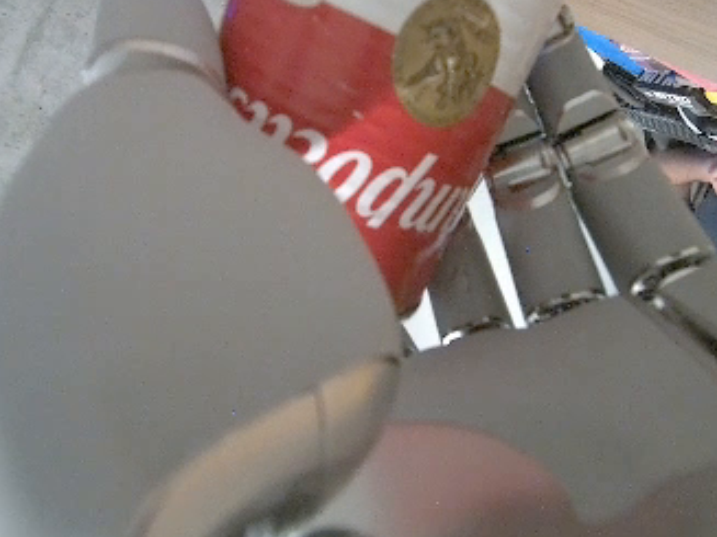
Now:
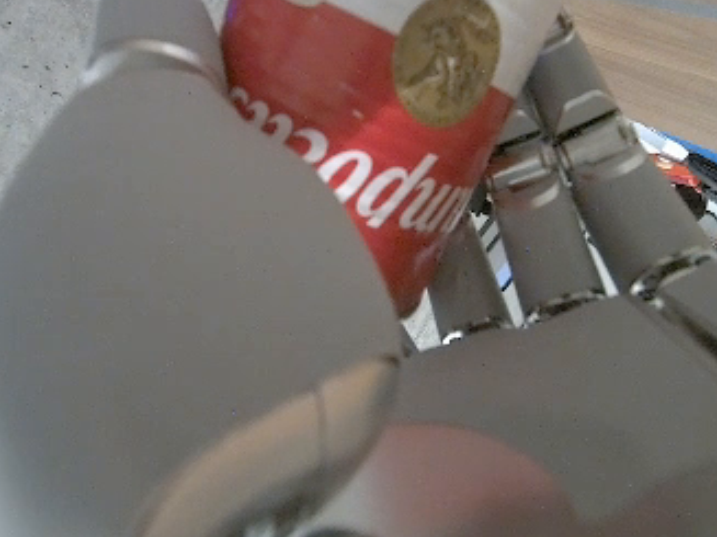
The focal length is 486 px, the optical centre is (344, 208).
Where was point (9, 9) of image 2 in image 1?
out of view
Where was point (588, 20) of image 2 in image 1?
out of view
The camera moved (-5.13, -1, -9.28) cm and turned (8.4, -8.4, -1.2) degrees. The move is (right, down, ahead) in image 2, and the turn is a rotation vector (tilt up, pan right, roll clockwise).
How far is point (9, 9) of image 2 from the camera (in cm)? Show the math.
In image 1: out of view, so can't triangulate
Depth: about 73.5 cm
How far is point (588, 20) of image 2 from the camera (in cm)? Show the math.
In image 1: out of view, so can't triangulate
Depth: about 43.2 cm
